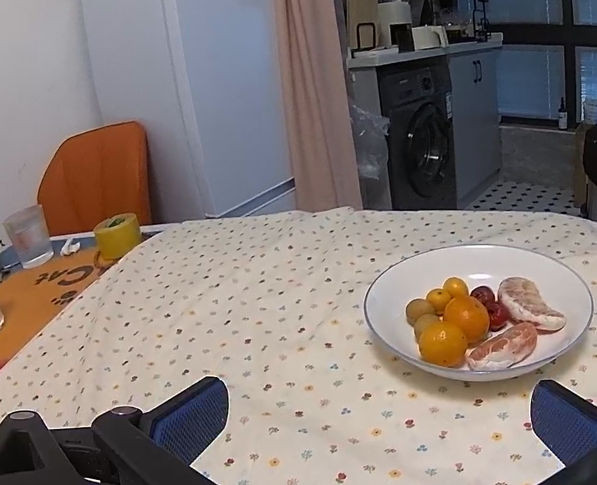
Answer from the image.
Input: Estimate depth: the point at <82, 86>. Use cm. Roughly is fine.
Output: ~143 cm
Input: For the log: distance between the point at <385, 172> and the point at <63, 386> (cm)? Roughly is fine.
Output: ~157 cm
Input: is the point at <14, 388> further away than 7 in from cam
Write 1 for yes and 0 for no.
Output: 1
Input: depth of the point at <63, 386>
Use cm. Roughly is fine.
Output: ~45 cm
